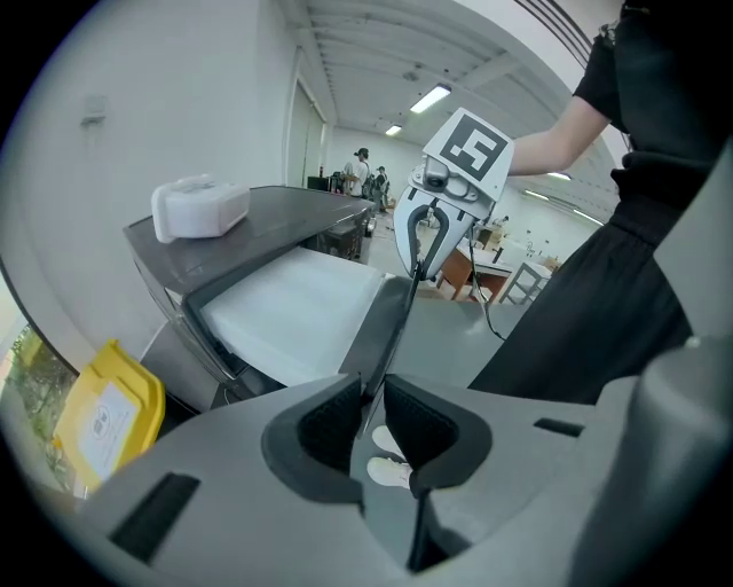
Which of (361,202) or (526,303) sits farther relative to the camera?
(526,303)

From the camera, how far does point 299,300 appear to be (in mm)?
171

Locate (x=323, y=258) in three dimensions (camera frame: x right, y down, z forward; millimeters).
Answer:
(-66, -46, 244)

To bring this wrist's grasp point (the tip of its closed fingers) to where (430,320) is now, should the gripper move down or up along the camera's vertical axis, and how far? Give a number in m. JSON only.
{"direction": "down", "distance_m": 0.211}

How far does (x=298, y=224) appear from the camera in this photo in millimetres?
268

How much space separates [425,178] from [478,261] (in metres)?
1.588

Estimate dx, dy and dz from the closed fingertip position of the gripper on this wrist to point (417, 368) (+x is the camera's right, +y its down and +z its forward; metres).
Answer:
(0.319, 0.471, 0.966)

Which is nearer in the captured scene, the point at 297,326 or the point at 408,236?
the point at 297,326

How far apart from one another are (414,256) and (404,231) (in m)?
0.033

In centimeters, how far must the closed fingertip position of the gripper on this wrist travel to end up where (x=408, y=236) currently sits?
15.8

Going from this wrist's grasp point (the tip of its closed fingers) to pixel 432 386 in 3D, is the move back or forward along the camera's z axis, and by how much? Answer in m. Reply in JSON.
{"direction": "back", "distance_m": 0.026}

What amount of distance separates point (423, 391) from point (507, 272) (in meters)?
2.006

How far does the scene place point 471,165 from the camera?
0.136 meters

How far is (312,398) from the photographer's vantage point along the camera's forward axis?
2.74 inches

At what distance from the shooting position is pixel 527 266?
203.3 cm

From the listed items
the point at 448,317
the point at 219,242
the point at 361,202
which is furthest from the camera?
the point at 448,317

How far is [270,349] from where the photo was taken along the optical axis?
0.412 feet

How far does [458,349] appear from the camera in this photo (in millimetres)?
1244

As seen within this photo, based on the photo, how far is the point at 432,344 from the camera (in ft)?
4.099

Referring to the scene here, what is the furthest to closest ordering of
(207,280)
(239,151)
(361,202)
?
(239,151)
(361,202)
(207,280)

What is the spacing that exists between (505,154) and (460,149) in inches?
1.79

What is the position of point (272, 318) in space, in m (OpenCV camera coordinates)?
(-0.089, 0.026, 0.146)

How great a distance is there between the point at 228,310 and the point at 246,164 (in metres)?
1.506

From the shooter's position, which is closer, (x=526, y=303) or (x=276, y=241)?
(x=276, y=241)

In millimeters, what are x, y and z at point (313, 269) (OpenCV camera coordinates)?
(-72, -27, 217)

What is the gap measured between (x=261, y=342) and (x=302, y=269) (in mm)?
111

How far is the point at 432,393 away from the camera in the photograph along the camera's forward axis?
0.075m
